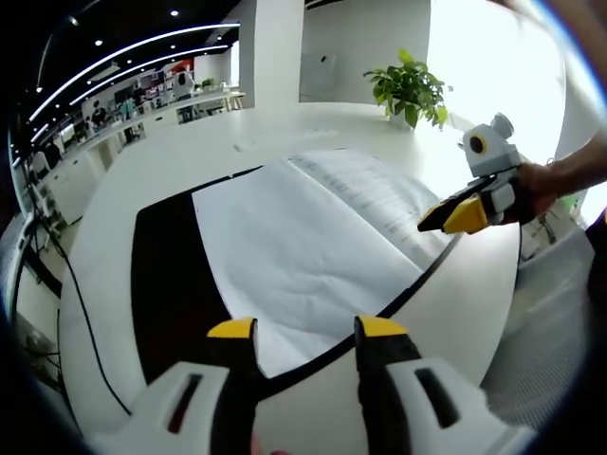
### Please report the distance between the lens and the blank page at <285, 257>. (Unit: m) Just the number.
0.206

### Not the pixel distance, the real one: how far is pixel <379, 220> from the blank page at <285, 257> (m)? Just the number.
0.129

### How far is pixel <279, 85> located from pixel <436, 231> (m)? Just the number.
2.961

### In terms of depth, which comes first from the camera: pixel <379, 220> or pixel <227, 80>?
pixel <379, 220>

### Can you tell how far pixel <223, 149> is from the camera (m)? Just the number.
0.434

